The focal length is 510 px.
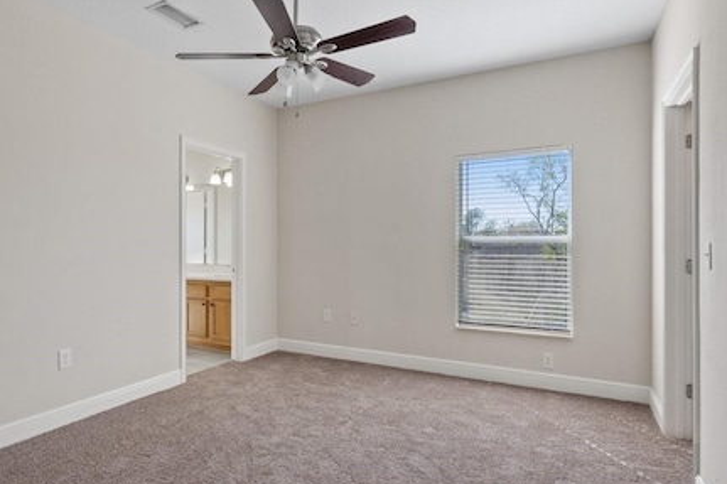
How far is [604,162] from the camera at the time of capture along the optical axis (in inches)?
168

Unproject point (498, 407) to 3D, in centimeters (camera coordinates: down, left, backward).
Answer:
(123, -98, -394)

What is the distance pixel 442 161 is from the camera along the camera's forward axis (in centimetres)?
484

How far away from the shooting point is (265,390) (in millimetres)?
4119

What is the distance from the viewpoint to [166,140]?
411 cm

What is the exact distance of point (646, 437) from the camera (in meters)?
3.44

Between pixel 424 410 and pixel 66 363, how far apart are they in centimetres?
255

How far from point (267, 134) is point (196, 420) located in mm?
3195

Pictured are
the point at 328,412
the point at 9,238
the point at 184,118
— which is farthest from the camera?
the point at 184,118

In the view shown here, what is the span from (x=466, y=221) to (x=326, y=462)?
267 cm

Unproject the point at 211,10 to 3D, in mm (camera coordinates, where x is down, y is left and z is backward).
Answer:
(-1527, 1012, -3249)

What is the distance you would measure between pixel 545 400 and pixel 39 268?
381cm

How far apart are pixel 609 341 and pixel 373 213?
228cm

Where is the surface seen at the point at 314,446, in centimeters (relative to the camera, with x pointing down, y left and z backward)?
(124, 31, -306)

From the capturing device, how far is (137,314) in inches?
150

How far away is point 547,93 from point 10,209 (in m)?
4.12

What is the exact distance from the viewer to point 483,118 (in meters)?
4.67

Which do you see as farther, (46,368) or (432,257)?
(432,257)

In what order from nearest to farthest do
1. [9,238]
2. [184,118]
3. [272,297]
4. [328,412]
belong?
[9,238], [328,412], [184,118], [272,297]

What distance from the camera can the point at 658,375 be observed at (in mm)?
3791

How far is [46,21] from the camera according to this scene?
3071 millimetres

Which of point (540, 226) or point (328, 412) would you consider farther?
point (540, 226)

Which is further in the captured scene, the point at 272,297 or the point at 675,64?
the point at 272,297
